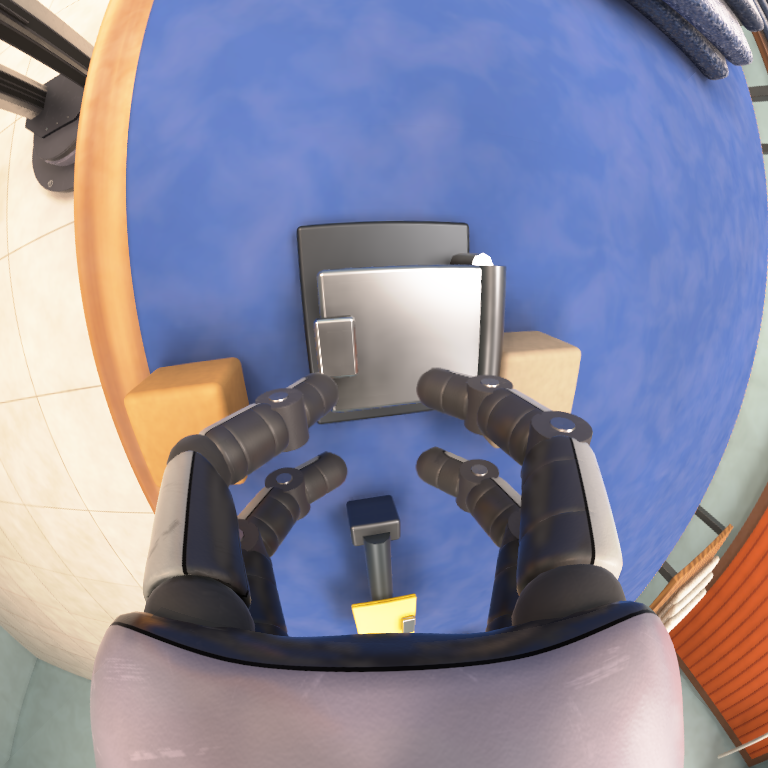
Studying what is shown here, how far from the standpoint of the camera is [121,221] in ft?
0.484

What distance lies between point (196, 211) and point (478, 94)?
0.620 feet

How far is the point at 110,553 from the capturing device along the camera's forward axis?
45.48 inches

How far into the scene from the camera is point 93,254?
149 mm

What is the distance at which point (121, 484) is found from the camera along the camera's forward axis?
103.8cm

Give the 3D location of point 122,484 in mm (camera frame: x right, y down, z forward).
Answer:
(-1101, 423, 1039)

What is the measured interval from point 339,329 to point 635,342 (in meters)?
0.273

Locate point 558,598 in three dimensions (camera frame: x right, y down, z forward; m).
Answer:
(0.024, 0.030, 0.035)

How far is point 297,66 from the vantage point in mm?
125

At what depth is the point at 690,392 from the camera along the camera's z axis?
298 mm

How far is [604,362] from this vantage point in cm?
24.2

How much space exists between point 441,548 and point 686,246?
0.402 metres

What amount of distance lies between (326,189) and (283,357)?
10.1 centimetres

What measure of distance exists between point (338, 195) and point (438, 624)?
472 millimetres

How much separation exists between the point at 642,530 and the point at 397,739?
0.623 m

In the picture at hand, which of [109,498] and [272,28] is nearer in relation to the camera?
[272,28]

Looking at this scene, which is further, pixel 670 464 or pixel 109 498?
pixel 109 498

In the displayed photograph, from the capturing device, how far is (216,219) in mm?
153

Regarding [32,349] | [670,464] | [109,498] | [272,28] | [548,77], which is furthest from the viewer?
[109,498]

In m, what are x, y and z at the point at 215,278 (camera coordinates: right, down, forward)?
(-0.096, -0.060, 0.165)

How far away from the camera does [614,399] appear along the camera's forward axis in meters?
0.262

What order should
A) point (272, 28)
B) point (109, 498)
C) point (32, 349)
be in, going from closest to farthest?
1. point (272, 28)
2. point (32, 349)
3. point (109, 498)
